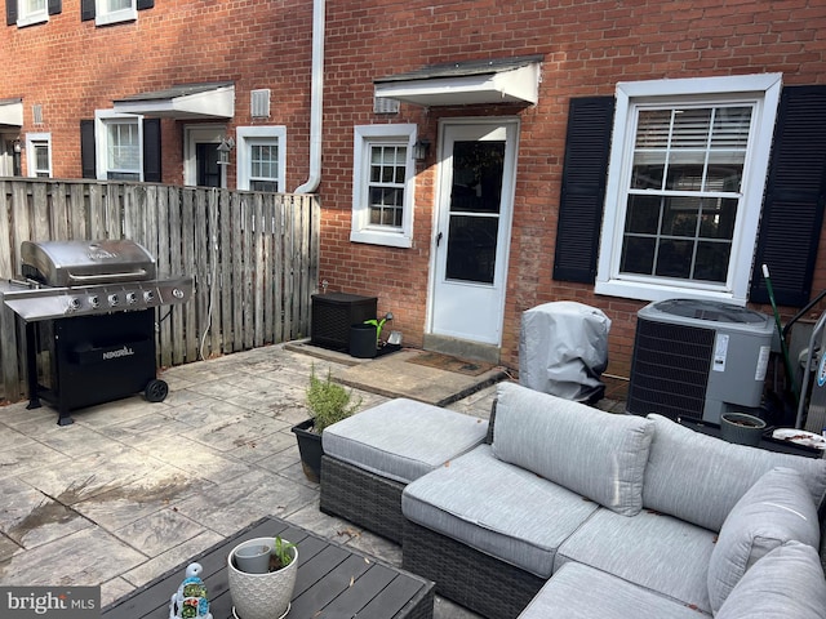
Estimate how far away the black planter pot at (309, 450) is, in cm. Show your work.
Edge pixels: (302, 421), (319, 482)
Physical span ≈ 36.0 cm
Span in the image = √((319 − 302)² + (482 − 421)²) = 63 px
Focal length ≈ 580 px
Distance from the camera = focal length × physical span ÷ span in the image = 580 × 36.0 ÷ 63 = 331.4 cm
